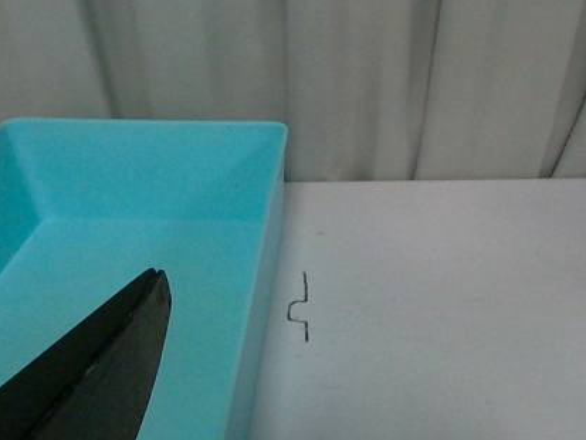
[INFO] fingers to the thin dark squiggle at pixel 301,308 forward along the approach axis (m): 0.24
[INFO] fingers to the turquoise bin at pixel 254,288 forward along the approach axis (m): 0.16
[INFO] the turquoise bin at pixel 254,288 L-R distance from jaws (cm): 5 left
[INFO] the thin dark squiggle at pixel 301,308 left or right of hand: left
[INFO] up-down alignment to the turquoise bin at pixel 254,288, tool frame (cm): 16 down
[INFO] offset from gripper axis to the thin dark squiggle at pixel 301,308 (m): 0.04 left, then 0.25 down
